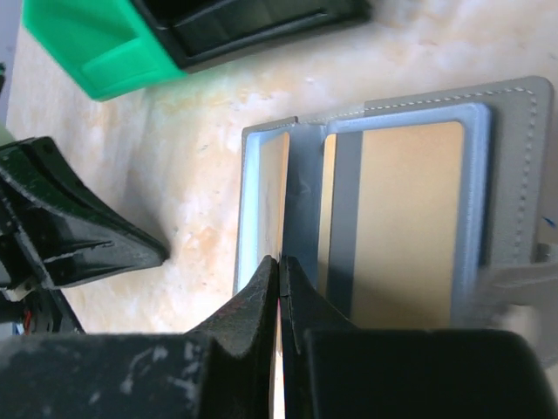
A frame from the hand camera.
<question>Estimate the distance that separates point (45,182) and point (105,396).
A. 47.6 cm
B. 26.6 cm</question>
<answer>B</answer>
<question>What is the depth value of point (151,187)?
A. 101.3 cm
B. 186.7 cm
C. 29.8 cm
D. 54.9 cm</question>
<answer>C</answer>
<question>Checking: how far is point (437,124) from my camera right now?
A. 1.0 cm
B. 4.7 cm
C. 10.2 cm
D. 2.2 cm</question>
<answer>C</answer>
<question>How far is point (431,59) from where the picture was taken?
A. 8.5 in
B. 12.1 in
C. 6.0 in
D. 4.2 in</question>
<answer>C</answer>
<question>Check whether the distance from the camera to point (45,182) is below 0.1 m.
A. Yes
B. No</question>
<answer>B</answer>
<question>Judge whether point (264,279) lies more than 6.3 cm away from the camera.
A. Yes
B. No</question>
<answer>A</answer>
